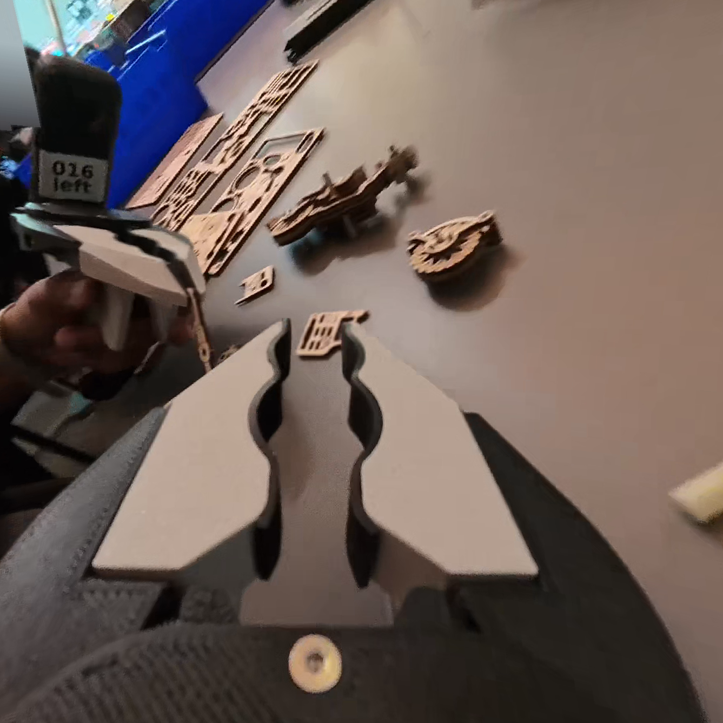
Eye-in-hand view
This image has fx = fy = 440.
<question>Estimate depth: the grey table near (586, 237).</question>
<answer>~19.8 centimetres</answer>
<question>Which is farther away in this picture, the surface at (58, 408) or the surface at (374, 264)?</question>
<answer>the surface at (58, 408)</answer>
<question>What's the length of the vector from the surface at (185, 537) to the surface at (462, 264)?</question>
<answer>~17.1 centimetres</answer>
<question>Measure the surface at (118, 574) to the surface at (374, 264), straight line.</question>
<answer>~21.8 centimetres</answer>
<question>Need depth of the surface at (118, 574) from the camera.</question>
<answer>~6.0 centimetres</answer>
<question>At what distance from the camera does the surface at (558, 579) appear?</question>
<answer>~6.6 centimetres</answer>
